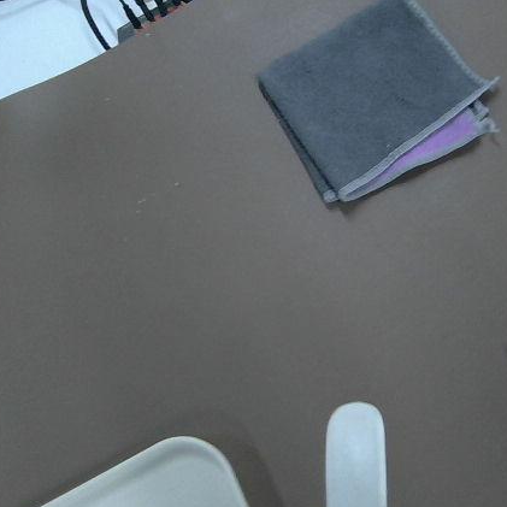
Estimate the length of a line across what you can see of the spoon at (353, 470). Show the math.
Physical size ≈ 1.7 cm
Edge pixels: (325, 472), (385, 469)
Size in pixels = √((385 - 325)² + (472 - 469)²) = 60 px
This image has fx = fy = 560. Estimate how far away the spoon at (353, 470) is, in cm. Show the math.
Distance = focal length × physical size / size in pixels = 560 × 1.7 / 60 = 15.9 cm
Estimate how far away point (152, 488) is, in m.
0.34
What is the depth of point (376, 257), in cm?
36.1
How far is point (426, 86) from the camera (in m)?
0.38
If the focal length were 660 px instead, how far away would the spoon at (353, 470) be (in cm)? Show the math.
Distance = focal length × physical size / size in pixels = 660 × 1.7 / 60 = 18.7 cm
